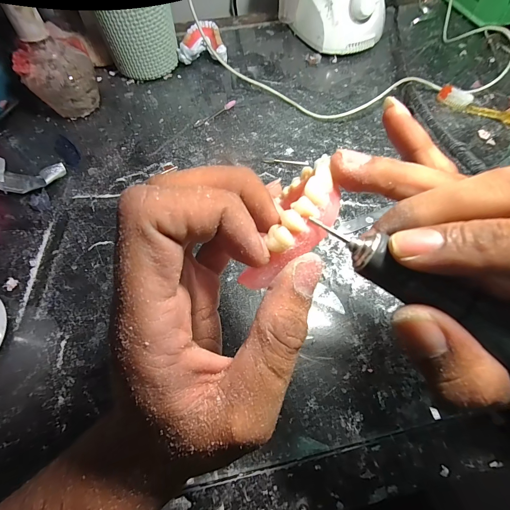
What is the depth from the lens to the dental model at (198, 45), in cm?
38.5
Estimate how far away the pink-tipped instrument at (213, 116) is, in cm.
34.3
